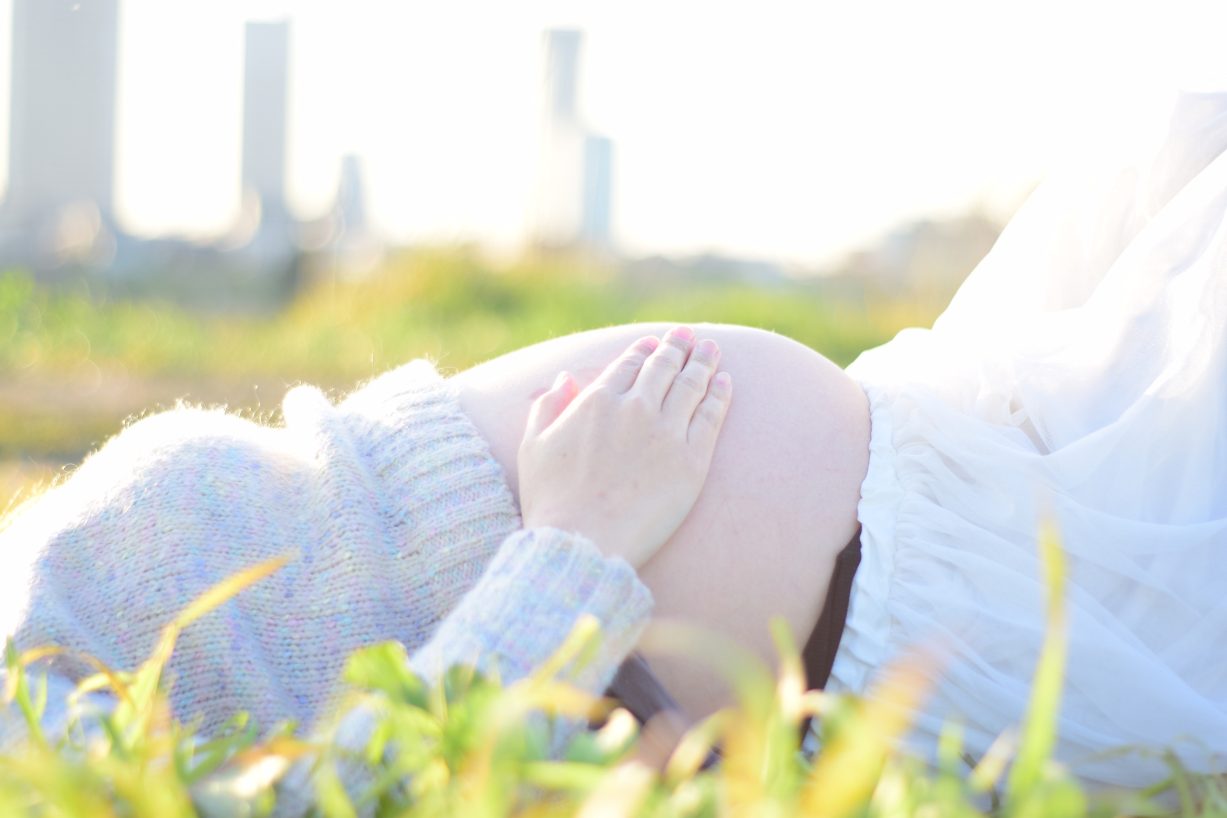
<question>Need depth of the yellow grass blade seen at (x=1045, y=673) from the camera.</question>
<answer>about 52 centimetres</answer>
